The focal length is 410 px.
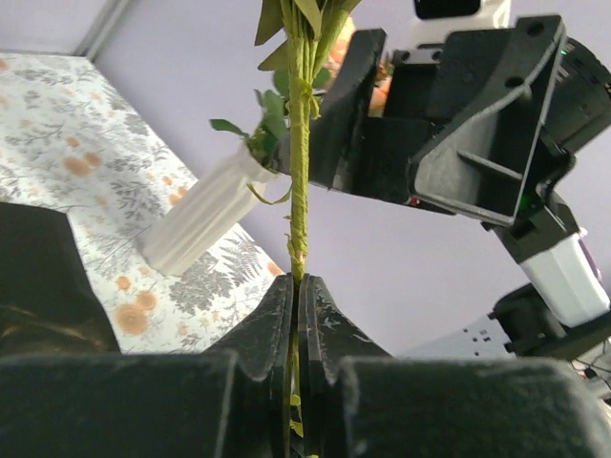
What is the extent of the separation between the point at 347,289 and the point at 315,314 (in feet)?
2.649

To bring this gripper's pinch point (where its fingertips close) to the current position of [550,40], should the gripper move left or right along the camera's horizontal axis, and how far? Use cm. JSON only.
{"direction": "right", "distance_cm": 11.4}

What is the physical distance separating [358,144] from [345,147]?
0.016 m

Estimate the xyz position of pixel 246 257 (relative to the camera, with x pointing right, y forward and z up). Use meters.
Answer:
(-0.116, 0.813, -0.056)

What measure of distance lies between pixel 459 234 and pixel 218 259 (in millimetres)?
462

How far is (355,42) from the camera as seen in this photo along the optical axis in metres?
0.252

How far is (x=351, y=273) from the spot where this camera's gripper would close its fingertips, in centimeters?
74.1

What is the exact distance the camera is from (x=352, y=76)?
23.7cm

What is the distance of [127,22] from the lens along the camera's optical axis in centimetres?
81.9

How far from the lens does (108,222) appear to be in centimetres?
60.7

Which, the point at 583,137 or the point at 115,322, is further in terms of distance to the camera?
the point at 115,322

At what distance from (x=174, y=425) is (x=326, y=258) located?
0.856 meters

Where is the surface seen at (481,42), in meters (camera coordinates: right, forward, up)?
(0.093, 0.217, 0.099)

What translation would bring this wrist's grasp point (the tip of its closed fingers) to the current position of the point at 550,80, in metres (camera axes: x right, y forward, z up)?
(0.118, 0.045, 0.091)

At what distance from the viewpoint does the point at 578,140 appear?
0.290 metres

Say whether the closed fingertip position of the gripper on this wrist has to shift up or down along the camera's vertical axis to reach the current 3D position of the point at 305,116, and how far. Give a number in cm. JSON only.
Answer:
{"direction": "up", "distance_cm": 5.6}

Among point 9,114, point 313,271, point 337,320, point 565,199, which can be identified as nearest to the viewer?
point 337,320

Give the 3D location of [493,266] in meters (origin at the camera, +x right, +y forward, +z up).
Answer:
(0.365, 0.794, -0.074)

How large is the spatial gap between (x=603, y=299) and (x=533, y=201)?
224mm

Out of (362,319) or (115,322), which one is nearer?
(115,322)

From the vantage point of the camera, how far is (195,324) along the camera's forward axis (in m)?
0.609

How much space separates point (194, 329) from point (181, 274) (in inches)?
3.76

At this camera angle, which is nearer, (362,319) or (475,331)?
(475,331)

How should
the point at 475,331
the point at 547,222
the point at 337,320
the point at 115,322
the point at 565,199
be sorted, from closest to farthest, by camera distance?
the point at 337,320
the point at 547,222
the point at 115,322
the point at 475,331
the point at 565,199

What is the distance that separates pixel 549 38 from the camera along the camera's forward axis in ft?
0.617

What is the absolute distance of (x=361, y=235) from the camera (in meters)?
0.847

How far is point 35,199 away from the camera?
54.2cm
